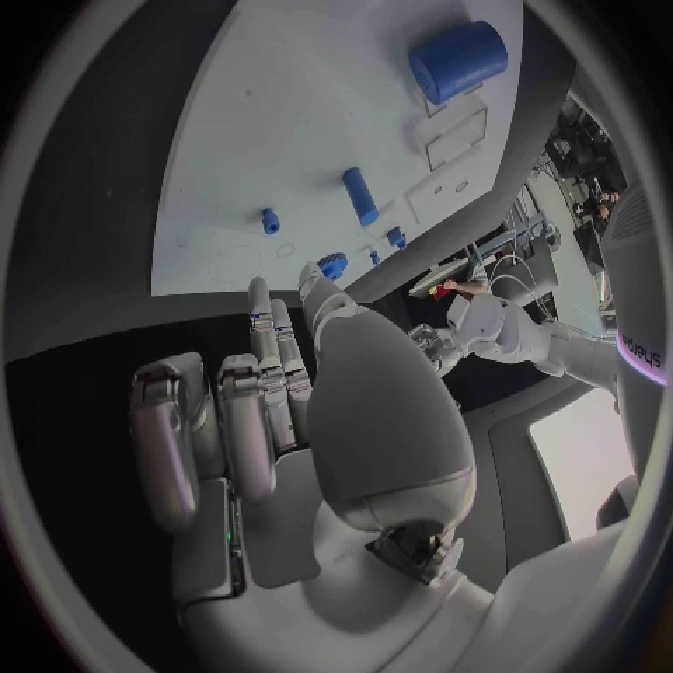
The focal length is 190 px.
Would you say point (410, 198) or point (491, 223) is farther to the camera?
point (491, 223)

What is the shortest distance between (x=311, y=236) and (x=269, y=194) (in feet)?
0.271

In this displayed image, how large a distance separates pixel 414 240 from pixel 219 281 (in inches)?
15.10

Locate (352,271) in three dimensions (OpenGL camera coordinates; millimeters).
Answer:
(42, 100, -359)

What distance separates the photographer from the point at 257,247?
173 millimetres

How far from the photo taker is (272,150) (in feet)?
0.296

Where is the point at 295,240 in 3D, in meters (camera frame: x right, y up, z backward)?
(-0.038, 0.081, -0.191)

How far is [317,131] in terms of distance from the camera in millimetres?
91

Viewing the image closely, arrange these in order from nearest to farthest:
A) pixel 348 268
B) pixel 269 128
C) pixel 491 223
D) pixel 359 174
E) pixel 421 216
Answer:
pixel 269 128, pixel 359 174, pixel 421 216, pixel 348 268, pixel 491 223

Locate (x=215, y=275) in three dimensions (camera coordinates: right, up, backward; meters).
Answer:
(-0.126, 0.053, -0.181)

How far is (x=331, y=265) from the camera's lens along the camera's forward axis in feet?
0.891

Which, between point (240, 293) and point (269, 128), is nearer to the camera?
point (269, 128)

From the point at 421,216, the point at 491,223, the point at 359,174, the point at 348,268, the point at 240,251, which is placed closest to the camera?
the point at 359,174

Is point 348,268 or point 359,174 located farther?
point 348,268

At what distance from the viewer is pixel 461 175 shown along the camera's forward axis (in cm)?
18.4

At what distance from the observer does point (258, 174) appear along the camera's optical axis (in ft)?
0.328

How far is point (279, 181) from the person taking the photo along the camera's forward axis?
11.4 cm

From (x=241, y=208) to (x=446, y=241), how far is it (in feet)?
1.806

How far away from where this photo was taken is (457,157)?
0.155 meters

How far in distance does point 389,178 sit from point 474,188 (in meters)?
0.198

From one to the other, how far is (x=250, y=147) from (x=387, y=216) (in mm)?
195

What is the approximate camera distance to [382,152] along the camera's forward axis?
0.135 meters

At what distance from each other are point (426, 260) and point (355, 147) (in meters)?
0.554
